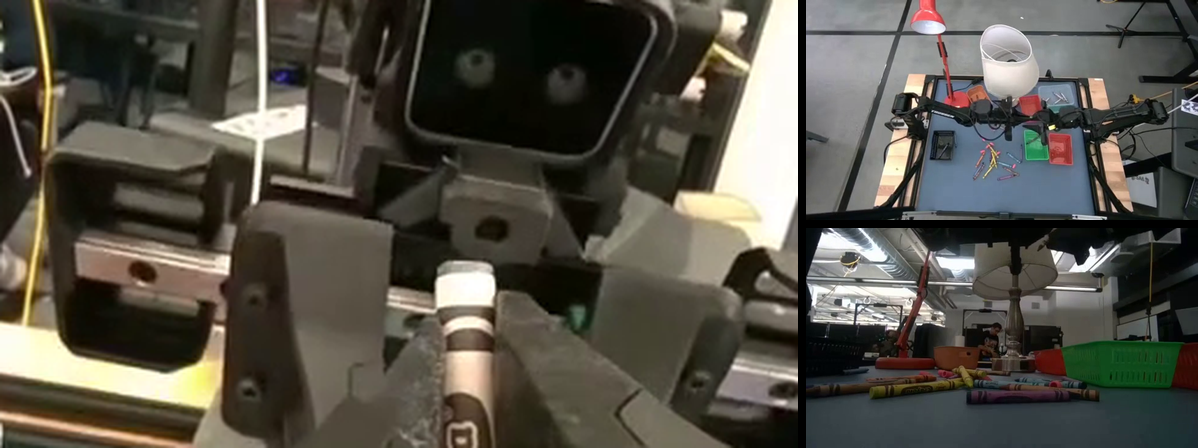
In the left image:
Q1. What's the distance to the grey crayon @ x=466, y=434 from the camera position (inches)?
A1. approx. 3.6 inches

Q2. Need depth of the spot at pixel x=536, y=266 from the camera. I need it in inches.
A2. approx. 6.4 inches

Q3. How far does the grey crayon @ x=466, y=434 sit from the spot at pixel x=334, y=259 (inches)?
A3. approx. 2.2 inches

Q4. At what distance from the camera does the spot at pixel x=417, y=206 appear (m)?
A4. approx. 0.164 meters

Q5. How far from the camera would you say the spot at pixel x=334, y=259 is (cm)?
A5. approx. 13.9 centimeters

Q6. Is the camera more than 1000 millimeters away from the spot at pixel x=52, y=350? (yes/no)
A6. no

